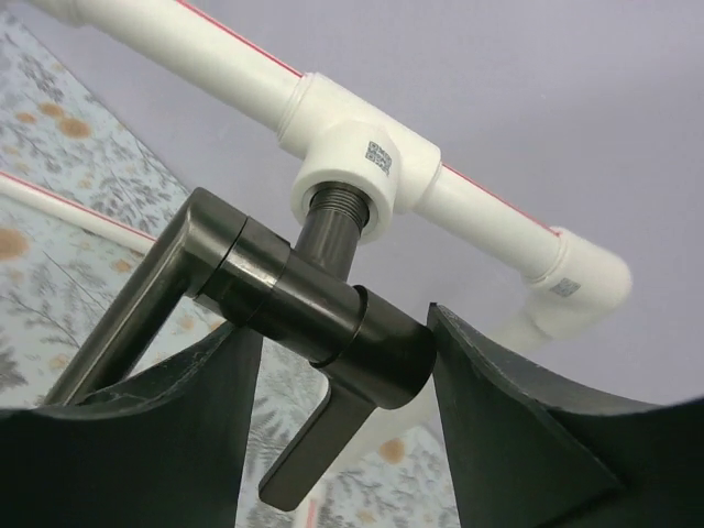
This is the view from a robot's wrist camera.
Query: Figure out whether pixel (x=614, y=468) or pixel (x=205, y=479) is nearer the camera.
Result: Pixel (x=614, y=468).
Query: camera to pixel (x=688, y=367) distance pls
Result: 40.1 cm.
Query: Give the depth of pixel (x=328, y=446) relative to the camera.
Result: 14.1 cm.
Query: How far does pixel (x=556, y=268) lie from the point of view of this shot?
Result: 19.4 cm.
Query: Estimate the camera's range to pixel (x=638, y=321).
Result: 40.5 cm.
